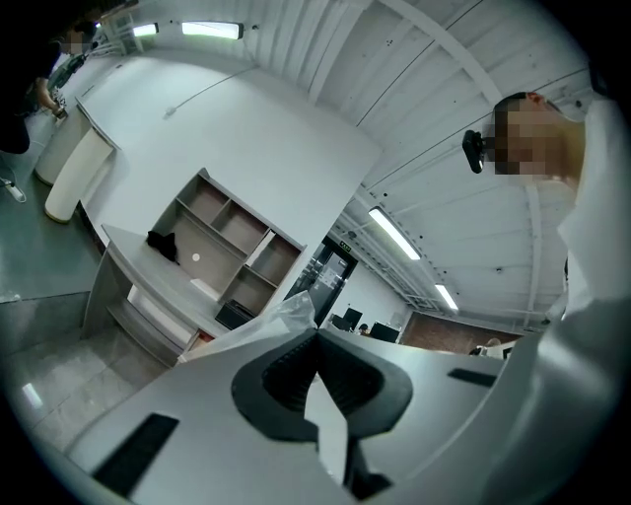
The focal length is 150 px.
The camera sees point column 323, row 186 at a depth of 122 cm.
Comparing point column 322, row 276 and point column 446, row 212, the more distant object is point column 322, row 276.
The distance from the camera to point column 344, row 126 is 139 cm.
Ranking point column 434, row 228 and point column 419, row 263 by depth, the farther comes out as point column 419, row 263.
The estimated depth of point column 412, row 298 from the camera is 411 cm.
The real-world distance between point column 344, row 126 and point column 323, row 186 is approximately 95 cm.
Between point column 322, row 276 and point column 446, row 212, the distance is 306 cm.
